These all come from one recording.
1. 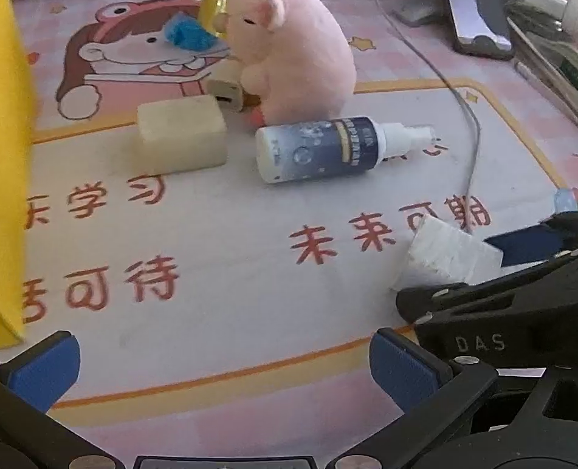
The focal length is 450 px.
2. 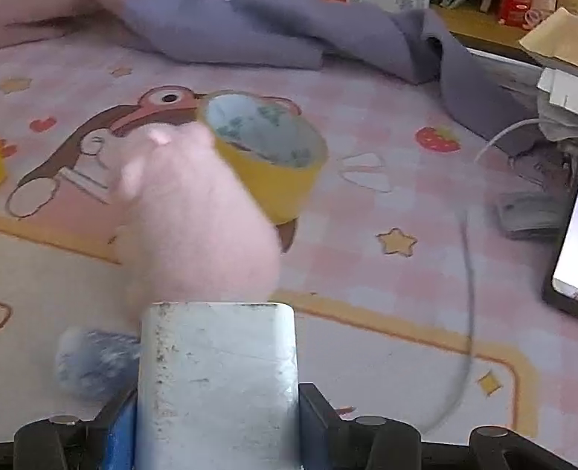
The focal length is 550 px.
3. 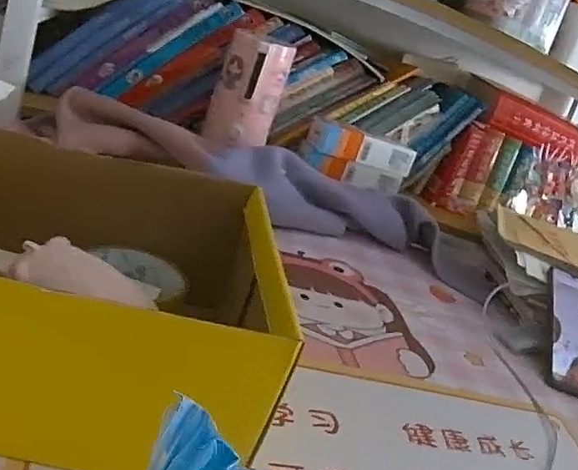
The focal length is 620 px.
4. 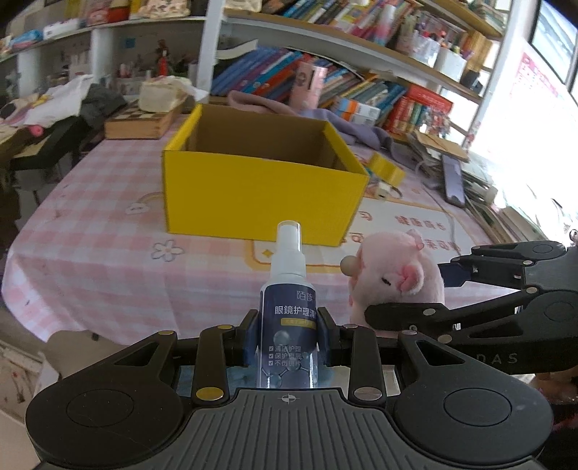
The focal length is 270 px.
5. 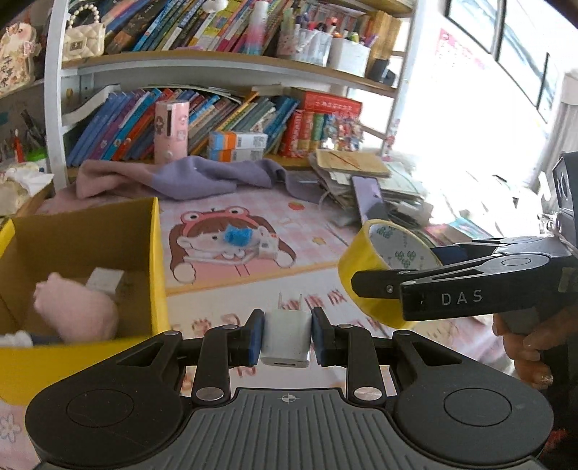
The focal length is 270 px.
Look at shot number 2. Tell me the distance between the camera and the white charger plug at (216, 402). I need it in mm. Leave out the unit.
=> 122
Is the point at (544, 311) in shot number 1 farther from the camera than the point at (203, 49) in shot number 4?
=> no
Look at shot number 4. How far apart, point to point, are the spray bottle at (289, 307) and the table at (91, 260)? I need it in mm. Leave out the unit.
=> 276
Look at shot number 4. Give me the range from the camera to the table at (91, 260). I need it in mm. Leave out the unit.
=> 261
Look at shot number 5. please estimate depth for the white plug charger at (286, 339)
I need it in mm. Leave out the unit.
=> 120
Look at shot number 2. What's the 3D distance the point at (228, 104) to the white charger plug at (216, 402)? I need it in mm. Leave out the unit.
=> 267
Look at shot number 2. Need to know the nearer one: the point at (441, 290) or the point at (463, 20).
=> point at (441, 290)
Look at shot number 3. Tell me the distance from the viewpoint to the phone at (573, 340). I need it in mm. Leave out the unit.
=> 668
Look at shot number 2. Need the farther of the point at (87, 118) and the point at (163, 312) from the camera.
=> point at (87, 118)
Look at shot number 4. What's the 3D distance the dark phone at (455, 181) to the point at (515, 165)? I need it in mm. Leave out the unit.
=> 1127
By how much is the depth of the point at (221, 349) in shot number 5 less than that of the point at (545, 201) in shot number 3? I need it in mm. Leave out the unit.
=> 829
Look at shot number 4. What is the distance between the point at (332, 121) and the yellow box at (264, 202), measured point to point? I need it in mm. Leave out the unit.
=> 506
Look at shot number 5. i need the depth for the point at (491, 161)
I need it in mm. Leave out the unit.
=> 1486
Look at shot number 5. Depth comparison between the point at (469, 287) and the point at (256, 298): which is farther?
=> point at (256, 298)
